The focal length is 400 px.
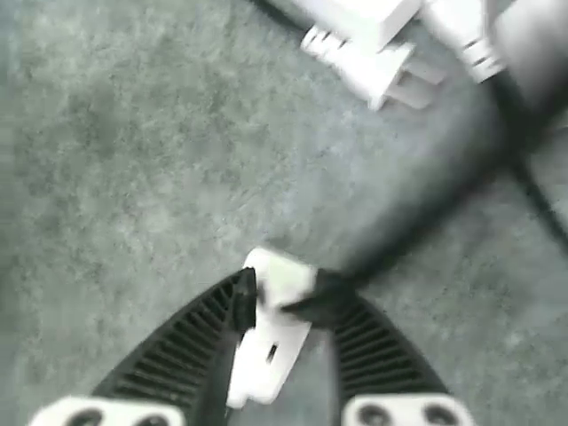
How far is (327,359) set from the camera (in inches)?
6.28

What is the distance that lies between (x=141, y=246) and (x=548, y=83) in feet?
0.55

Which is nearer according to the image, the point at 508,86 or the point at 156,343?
the point at 156,343

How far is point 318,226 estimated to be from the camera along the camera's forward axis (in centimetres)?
15.9

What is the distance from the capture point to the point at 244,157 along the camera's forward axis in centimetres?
15.8

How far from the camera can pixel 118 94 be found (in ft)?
0.51

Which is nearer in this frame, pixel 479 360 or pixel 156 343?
pixel 156 343

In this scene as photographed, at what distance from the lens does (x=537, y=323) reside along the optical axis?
0.16 m

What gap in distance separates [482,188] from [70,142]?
0.16 metres

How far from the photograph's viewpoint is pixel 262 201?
158mm

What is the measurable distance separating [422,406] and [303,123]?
11.2 centimetres

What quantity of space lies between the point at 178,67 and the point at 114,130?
0.04 meters

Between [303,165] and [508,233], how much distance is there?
0.09 m

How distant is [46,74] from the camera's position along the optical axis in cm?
15.5

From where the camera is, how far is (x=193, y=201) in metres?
0.16

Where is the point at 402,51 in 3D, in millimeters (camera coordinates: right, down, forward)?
(40, -59, 147)

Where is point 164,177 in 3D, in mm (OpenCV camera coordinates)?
(-50, -14, 156)

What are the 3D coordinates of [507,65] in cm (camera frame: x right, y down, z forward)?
(8.3, -5.8, 15.6)

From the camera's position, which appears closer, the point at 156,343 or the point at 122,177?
the point at 156,343

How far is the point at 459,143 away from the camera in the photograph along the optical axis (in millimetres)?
161

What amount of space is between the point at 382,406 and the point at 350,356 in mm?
18
